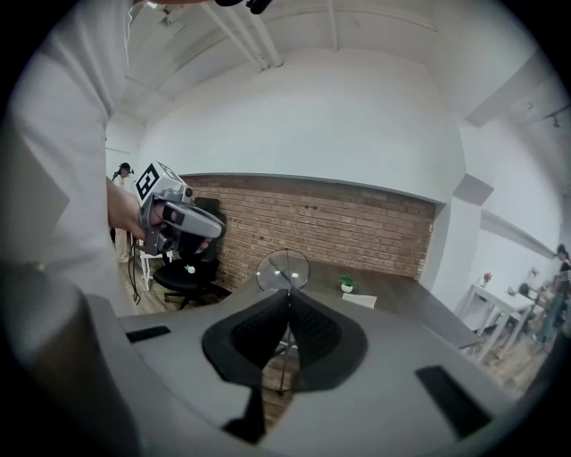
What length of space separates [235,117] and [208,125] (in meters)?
0.446

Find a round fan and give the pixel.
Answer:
[283, 270]

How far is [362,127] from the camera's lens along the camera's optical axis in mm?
814

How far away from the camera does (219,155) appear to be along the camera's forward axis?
1221mm

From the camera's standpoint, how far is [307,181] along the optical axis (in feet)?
3.626

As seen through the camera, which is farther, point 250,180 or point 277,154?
point 250,180

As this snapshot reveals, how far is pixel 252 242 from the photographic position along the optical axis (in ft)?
4.268

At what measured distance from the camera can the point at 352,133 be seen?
33.19 inches

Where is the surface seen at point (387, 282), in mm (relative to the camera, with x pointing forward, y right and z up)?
(781, 703, -418)

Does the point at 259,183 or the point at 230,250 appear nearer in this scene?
the point at 259,183

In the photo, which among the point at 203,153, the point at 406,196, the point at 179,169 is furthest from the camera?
the point at 179,169

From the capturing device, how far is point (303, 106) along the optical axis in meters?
0.932

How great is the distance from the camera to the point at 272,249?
1236mm

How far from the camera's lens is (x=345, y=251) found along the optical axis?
1039 mm

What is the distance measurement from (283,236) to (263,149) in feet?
2.589

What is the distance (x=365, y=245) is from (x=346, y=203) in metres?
0.371

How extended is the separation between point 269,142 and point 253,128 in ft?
0.857

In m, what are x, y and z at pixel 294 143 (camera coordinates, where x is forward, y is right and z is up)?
(0.980, 0.051, 0.642)
